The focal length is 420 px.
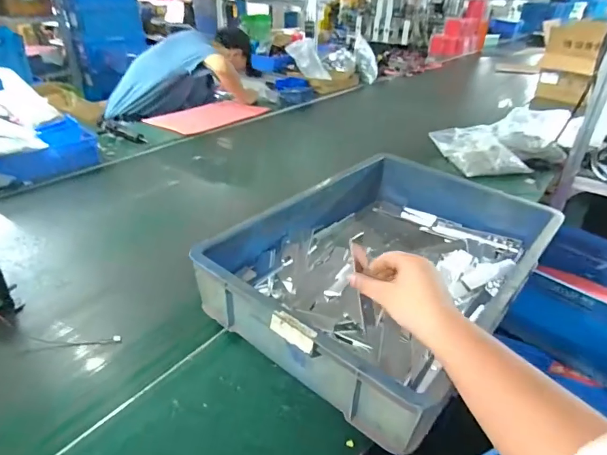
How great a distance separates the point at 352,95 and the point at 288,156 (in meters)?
0.643

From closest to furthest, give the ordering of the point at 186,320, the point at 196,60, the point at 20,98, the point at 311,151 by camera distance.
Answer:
1. the point at 186,320
2. the point at 20,98
3. the point at 196,60
4. the point at 311,151

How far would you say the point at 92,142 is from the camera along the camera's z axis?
1290 mm

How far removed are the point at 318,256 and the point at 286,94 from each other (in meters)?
1.490

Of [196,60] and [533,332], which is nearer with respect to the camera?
[533,332]

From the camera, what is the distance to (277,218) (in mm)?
783

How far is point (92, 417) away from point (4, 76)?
57.14 inches

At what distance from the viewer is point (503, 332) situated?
1377 millimetres

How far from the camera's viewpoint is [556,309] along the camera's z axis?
1.241 meters

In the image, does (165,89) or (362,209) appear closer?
(362,209)

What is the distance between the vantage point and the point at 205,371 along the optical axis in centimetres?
61.5

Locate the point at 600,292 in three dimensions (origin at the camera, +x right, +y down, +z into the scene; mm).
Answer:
(1054, 232, 1494)

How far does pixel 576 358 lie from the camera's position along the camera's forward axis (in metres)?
1.223

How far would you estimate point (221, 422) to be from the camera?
554 millimetres

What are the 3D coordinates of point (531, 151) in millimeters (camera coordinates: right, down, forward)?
(767, -257, 1424)

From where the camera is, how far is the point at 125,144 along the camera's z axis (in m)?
1.449

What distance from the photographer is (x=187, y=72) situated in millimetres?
1921

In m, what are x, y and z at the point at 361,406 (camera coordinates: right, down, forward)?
(0.074, 0.231, 0.535)

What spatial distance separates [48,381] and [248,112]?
1.502 meters

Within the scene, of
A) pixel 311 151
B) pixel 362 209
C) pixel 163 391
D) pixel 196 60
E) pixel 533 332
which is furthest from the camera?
pixel 311 151

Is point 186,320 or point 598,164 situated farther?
point 598,164

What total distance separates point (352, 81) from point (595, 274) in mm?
1521

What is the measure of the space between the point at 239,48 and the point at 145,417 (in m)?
1.967
